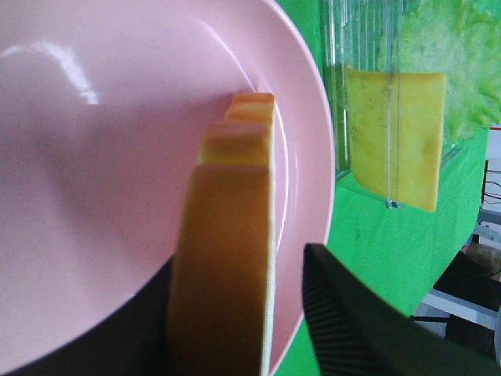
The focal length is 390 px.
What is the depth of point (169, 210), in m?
0.171
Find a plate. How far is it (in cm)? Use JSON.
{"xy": [113, 86], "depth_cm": 14.1}
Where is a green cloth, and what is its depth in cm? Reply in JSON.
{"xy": [397, 250], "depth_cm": 38.9}
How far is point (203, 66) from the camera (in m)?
0.167
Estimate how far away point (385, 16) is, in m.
0.283
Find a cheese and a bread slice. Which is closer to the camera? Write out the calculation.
Cheese: at (409, 180), depth ≈ 22.9 cm
Bread slice: at (220, 312), depth ≈ 6.9 cm
Comparison: 6.9 < 22.9
Closer to the camera: bread slice
